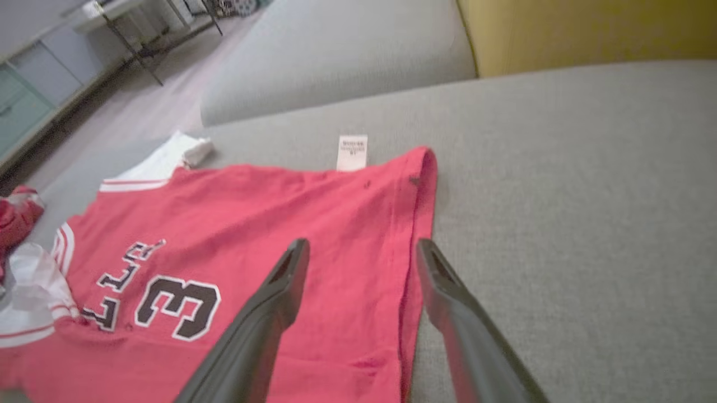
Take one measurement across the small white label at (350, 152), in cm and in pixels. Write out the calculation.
Real span ≈ 2.6 cm
Endpoints: (337, 152), (366, 153)
Span in the image = √((366 − 337)² + (153 − 152)²) = 29 px
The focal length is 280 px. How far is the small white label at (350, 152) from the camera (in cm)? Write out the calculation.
Distance = focal length × real span ÷ span in the image = 280 × 2.6 ÷ 29 = 25.1 cm
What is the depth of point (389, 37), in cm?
47.9
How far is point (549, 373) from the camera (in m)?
0.139
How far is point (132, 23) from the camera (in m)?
2.131
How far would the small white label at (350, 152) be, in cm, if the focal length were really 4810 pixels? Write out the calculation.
Distance = focal length × real span ÷ span in the image = 4810 × 2.6 ÷ 29 = 431.2 cm
